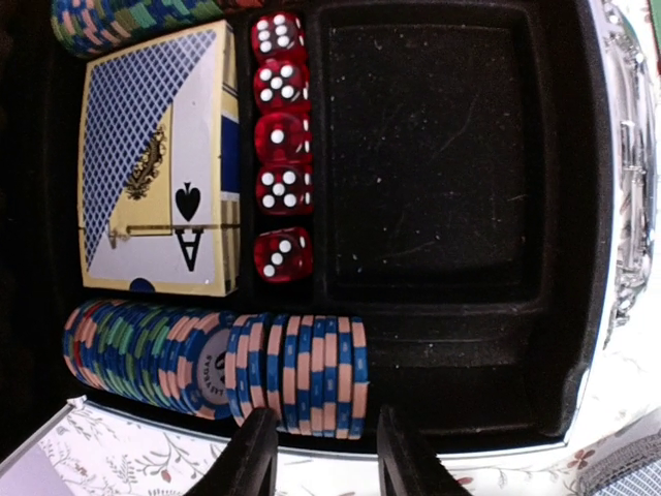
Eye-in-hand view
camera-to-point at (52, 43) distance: 3.7 inches
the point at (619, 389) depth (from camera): 4.4 inches
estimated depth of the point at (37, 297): 4.2 inches
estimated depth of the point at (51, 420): 4.1 inches
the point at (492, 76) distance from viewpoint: 4.0 inches
